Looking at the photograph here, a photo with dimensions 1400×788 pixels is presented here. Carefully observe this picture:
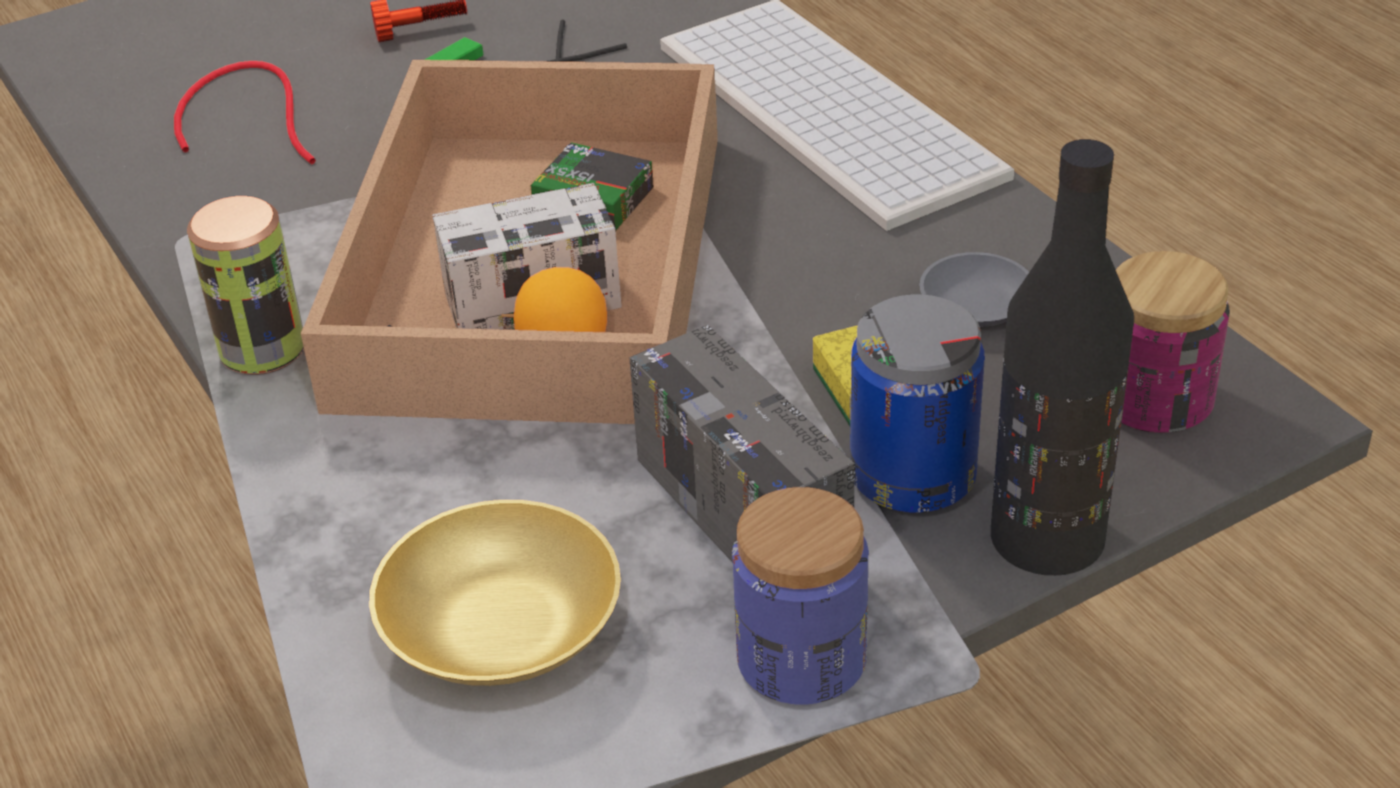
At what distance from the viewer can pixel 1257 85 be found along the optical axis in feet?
11.223

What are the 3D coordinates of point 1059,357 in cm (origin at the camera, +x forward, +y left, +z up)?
(114.5, -21.3, 2.2)

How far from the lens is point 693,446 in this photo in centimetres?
126.0

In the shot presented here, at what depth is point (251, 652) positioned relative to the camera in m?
2.469

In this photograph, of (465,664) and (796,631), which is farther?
(465,664)

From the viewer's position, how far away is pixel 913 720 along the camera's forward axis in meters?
2.338

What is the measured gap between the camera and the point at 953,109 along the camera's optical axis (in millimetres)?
3400

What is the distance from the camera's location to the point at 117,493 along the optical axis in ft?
8.900

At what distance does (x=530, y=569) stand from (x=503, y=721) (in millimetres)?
125

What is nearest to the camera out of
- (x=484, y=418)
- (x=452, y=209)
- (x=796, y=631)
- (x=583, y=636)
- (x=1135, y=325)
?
(x=796, y=631)

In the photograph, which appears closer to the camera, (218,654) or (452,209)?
(452,209)

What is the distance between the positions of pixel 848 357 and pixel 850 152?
11.53 inches

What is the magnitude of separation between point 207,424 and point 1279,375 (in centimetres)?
181.9

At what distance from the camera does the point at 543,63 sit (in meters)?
1.641

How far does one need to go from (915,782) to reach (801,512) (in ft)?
3.942

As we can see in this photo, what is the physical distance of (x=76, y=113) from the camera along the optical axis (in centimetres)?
175.8

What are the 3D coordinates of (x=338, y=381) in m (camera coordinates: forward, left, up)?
(1.391, 0.260, 0.009)
